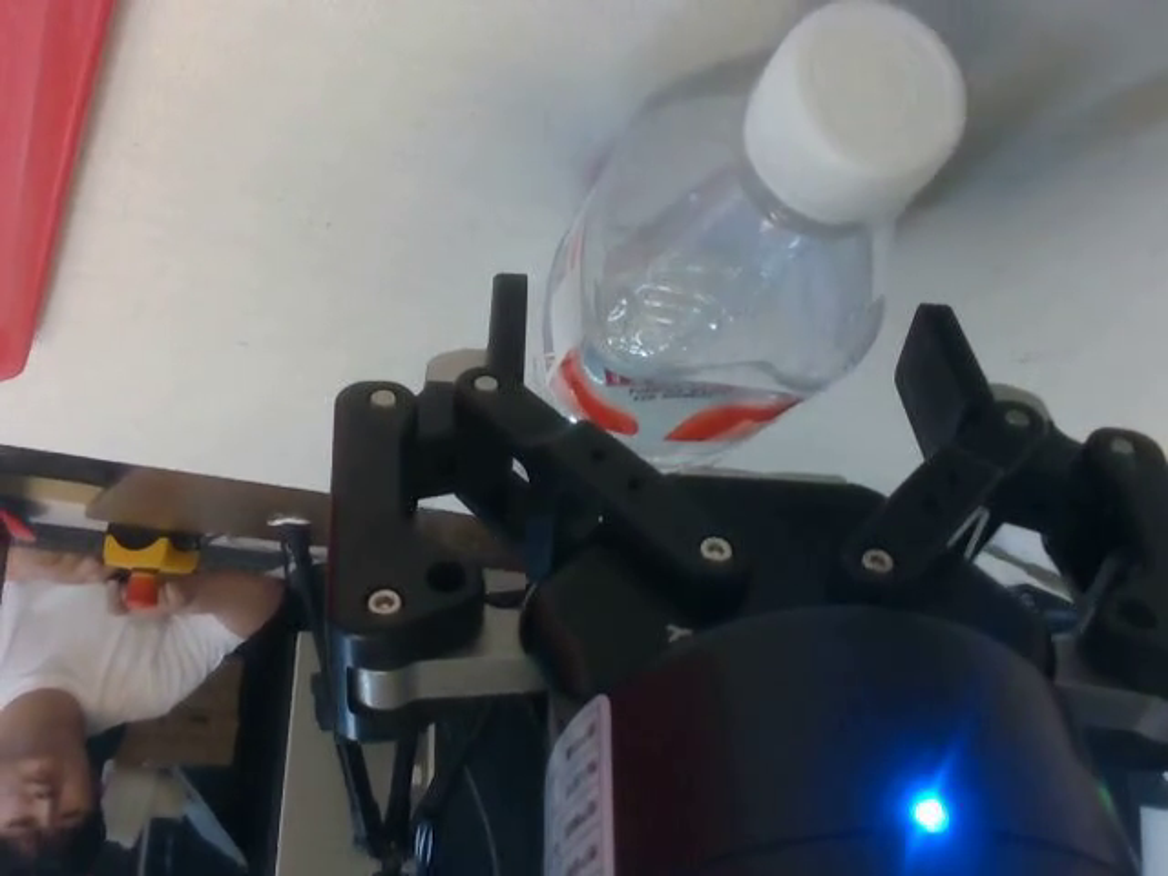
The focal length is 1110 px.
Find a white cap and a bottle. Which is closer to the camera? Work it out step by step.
White cap: at (858, 101), depth ≈ 17.1 cm
Bottle: at (712, 300), depth ≈ 21.3 cm
Depths: 17.1 < 21.3
Closer to the camera: white cap
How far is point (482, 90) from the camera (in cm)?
23.5
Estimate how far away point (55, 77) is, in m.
0.235
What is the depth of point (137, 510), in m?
1.099
